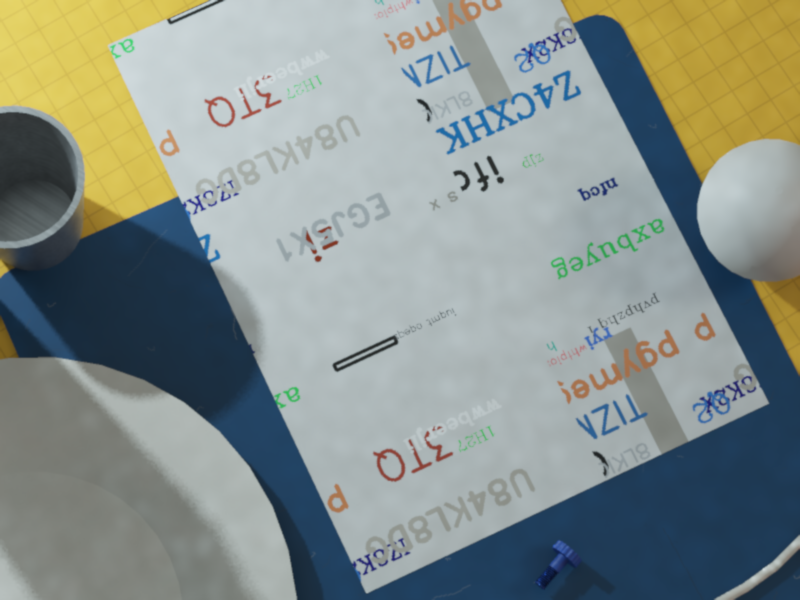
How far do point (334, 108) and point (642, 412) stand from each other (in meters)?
0.210

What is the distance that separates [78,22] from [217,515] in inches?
10.11

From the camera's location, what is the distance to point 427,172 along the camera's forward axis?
1.283 metres

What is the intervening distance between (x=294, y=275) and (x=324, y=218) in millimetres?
32

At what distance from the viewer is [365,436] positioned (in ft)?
4.108

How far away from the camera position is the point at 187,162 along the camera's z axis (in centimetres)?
128.4

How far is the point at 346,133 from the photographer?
4.225 feet

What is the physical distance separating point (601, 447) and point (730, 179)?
14.0 centimetres

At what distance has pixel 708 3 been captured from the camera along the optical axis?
1.305 metres

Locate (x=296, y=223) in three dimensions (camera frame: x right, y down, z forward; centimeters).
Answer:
(-5.0, -3.7, 127.7)

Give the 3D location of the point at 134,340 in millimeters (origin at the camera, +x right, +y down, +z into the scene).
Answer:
(-126, 19, 1264)

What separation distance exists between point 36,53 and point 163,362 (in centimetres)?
16.8

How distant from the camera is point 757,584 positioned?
1.233 meters

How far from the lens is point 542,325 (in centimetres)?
126.5

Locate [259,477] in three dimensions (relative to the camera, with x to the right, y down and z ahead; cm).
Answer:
(-6.6, 8.3, 124.8)

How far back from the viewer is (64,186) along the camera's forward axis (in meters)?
1.269

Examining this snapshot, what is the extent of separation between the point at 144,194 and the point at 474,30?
0.590ft

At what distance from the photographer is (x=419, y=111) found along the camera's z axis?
129.0 cm
